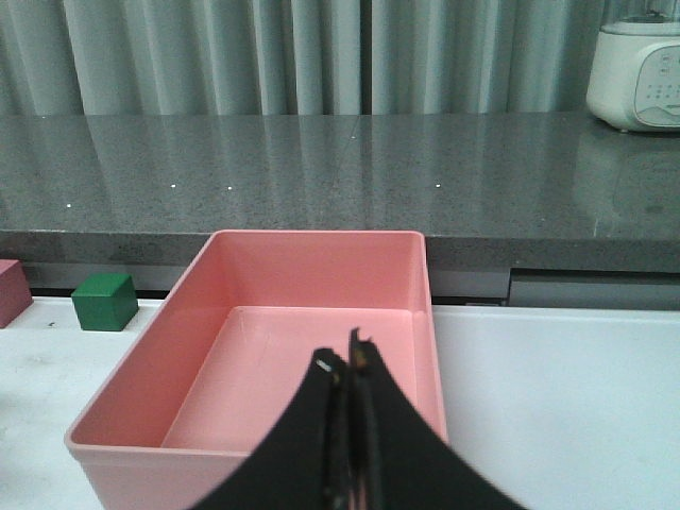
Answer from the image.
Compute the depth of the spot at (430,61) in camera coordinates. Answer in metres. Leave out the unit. 1.116
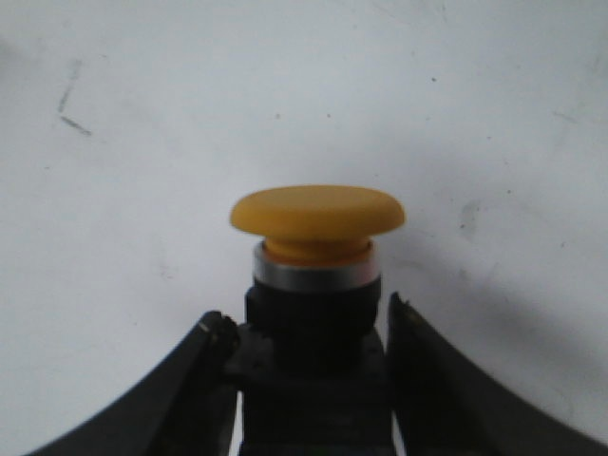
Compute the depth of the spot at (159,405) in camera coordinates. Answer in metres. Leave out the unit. 0.074
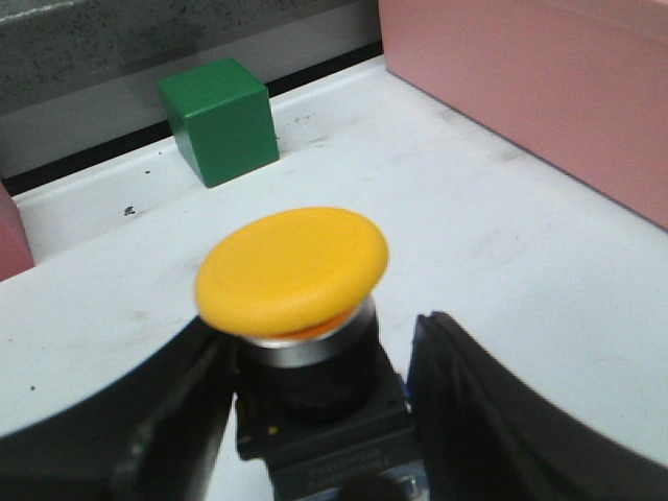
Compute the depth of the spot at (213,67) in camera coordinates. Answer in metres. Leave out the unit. 0.304
